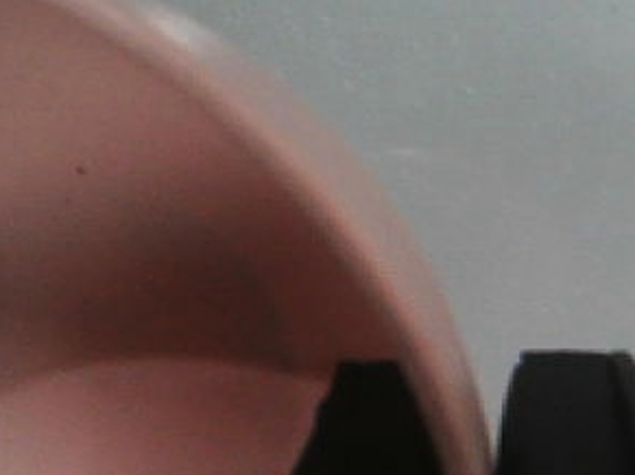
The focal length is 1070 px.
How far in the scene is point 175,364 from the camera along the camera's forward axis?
0.170 m

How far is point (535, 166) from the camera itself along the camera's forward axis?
0.244 meters

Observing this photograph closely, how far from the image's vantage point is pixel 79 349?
17.2 cm

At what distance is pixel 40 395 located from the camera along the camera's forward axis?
0.174 m

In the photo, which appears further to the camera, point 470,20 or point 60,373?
point 470,20

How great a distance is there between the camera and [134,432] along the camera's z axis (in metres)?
0.171

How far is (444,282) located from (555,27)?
6.5cm

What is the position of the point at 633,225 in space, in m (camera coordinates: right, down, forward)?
(0.072, -0.002, 0.238)

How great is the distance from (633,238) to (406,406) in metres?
0.148

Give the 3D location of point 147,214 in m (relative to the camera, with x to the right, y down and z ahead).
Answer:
(-0.025, -0.004, 0.163)

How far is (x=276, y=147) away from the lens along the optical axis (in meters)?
0.231

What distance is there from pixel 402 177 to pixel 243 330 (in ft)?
0.304

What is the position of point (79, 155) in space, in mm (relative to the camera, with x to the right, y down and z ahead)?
(-33, -12, 159)

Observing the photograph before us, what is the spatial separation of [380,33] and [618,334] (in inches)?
3.52

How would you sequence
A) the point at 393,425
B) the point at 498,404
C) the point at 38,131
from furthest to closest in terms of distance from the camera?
the point at 498,404, the point at 38,131, the point at 393,425

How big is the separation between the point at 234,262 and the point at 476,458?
7.2 cm

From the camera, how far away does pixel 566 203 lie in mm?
242

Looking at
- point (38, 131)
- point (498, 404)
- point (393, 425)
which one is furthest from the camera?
point (498, 404)

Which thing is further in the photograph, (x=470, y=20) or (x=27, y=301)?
(x=470, y=20)

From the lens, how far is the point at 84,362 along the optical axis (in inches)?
6.80

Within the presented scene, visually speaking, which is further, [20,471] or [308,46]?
[308,46]

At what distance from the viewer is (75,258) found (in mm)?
168

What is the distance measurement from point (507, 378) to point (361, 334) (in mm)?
88
